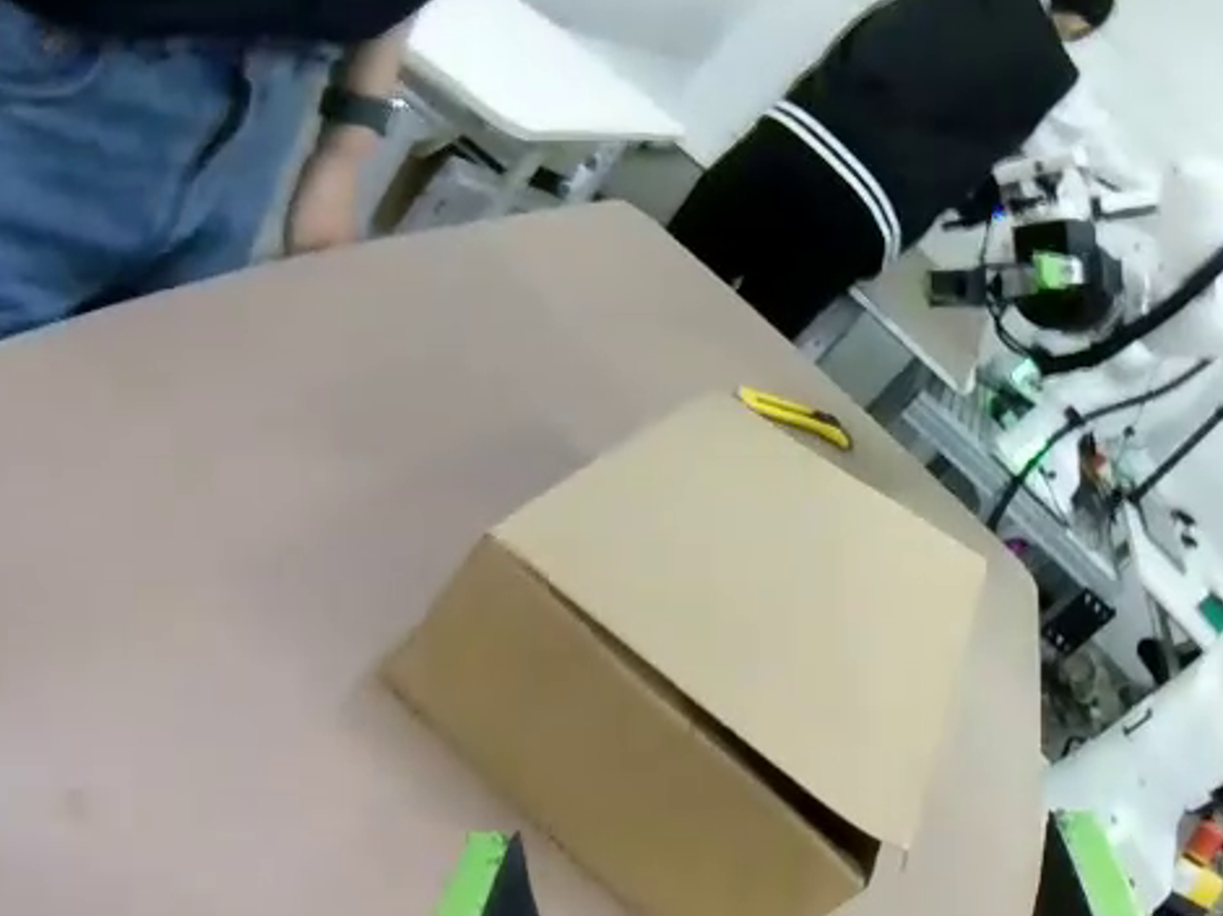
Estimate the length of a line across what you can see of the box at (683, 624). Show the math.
Actual span ≈ 18.2 cm
Opposite edges: (539, 497), (914, 828)
Span in pixels = √((914 - 539)² + (828 - 497)²) = 500 px
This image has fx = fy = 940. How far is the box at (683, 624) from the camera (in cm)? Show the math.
Distance from the camera = focal length × actual span / span in pixels = 940 × 18.2 / 500 = 34.2 cm
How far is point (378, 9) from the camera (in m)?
0.481
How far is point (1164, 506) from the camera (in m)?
2.397
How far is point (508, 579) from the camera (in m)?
0.307
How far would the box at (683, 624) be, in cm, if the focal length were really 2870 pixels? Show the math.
Distance from the camera = focal length × actual span / span in pixels = 2870 × 18.2 / 500 = 104.5 cm
